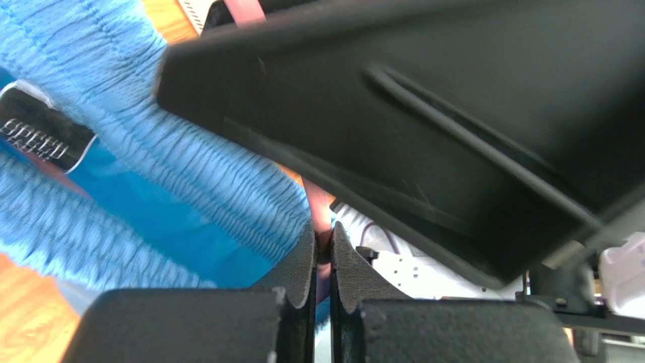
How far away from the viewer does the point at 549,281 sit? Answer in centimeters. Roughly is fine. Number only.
36

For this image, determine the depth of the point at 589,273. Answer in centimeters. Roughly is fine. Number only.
34

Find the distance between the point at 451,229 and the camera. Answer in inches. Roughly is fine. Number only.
3

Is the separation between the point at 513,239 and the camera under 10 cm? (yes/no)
Yes.

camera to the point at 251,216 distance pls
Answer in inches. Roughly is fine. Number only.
6

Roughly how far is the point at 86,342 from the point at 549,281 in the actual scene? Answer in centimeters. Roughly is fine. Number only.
43

